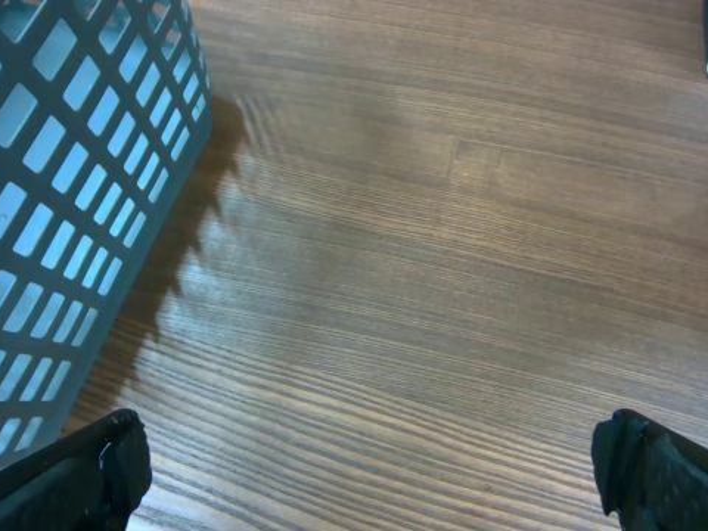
State the lateral offset of the basket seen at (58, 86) with respect to the gripper tips. A rough figure will do. Reply in plain English.

6 inches to the left or so.

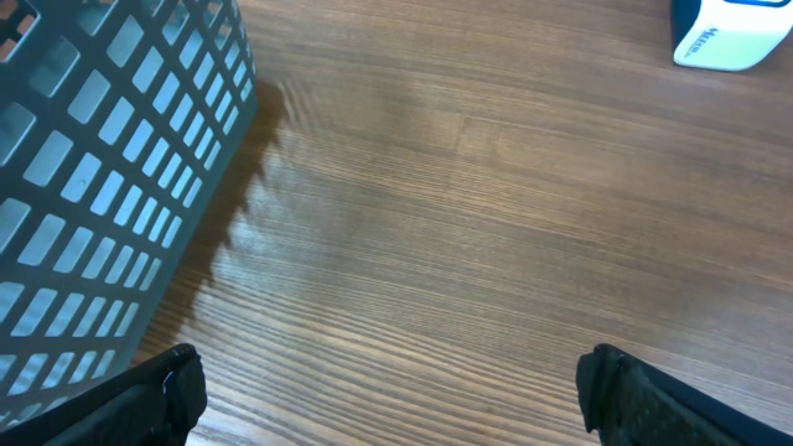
State the lateral offset of the basket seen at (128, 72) with respect to the gripper tips. A rough figure will do. Reply in plain English.

6 inches to the left or so.

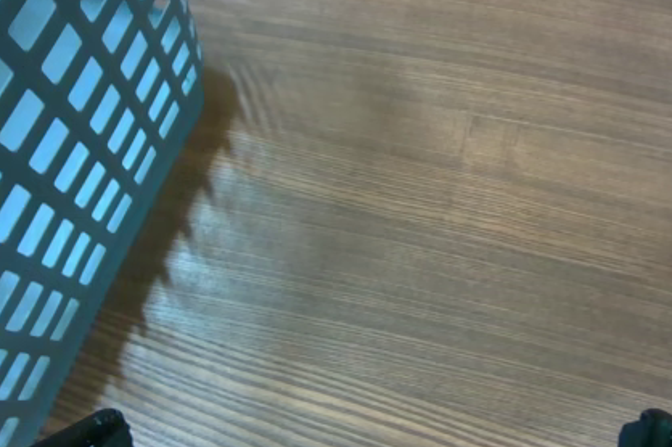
State the lateral offset of the basket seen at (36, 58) with respect to the gripper tips. A rough figure will do. Reply in plain English.

6 inches to the left or so.

